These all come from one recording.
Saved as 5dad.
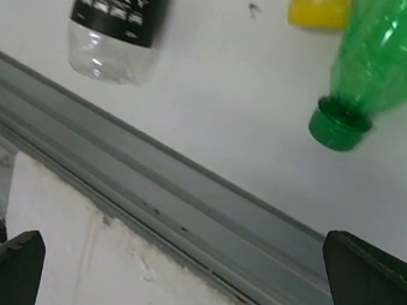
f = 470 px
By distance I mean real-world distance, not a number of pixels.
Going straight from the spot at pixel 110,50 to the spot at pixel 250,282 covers 19.2 cm.
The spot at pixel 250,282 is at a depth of 33.6 cm.
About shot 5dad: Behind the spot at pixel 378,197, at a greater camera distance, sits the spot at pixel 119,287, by 13.4 cm.
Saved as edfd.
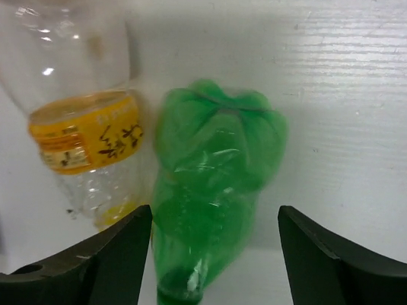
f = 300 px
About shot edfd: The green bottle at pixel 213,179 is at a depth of 12.9 cm.
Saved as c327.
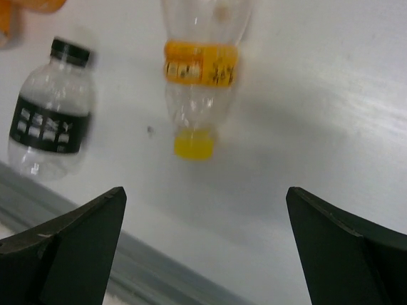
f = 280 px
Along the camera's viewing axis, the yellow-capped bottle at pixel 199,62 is 18.5 cm out.
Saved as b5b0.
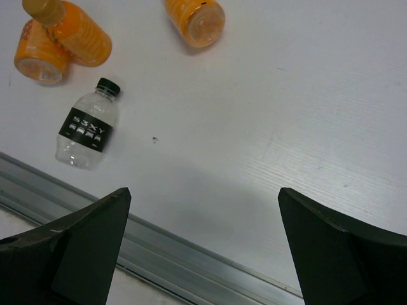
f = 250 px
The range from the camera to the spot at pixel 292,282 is 31.6 cm.
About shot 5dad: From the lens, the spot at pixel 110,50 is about 32.9 cm away.
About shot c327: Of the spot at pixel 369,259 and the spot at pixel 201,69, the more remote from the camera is the spot at pixel 201,69.
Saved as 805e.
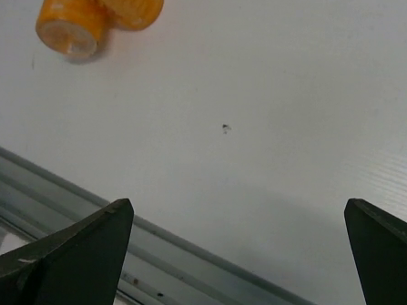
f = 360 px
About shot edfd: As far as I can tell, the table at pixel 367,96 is 16.2 cm from the camera.
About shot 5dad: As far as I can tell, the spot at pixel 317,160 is 29.5 cm from the camera.
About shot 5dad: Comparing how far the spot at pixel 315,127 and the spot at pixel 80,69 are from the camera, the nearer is the spot at pixel 315,127.
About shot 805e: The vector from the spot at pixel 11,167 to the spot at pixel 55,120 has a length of 8.9 cm.
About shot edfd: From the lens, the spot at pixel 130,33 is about 17.9 cm away.
